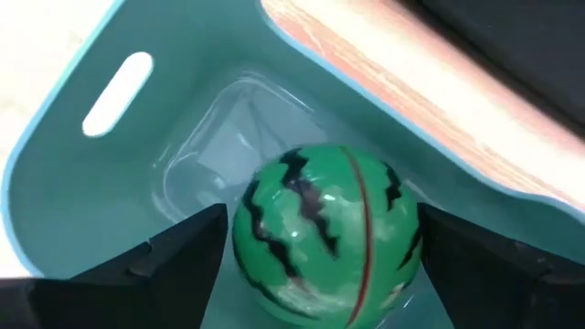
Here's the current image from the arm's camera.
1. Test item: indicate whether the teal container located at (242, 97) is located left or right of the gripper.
left
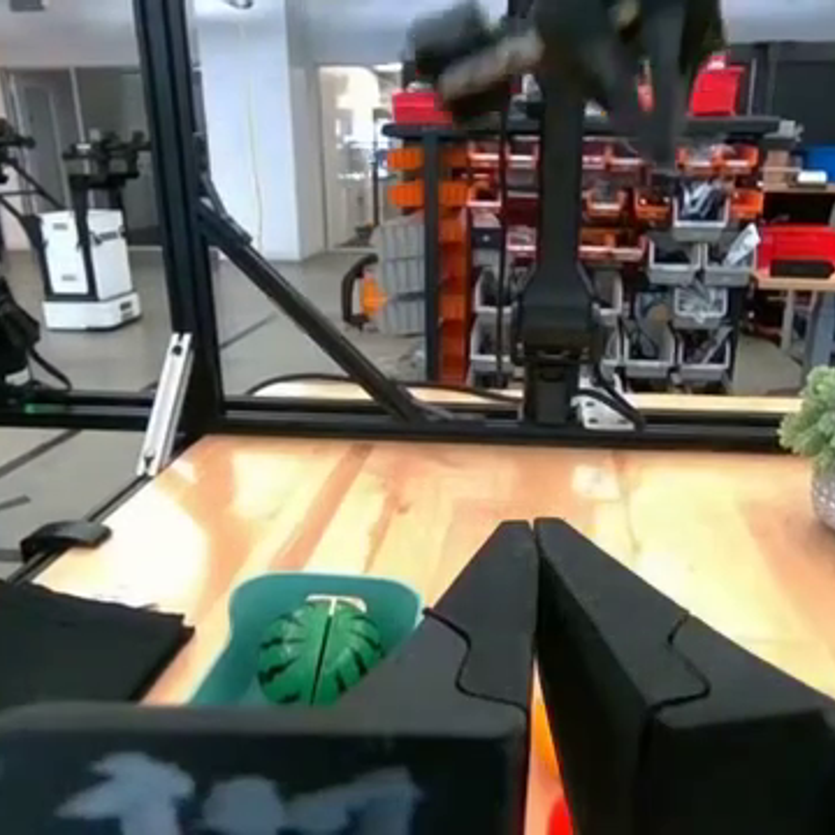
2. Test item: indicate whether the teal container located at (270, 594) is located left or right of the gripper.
left
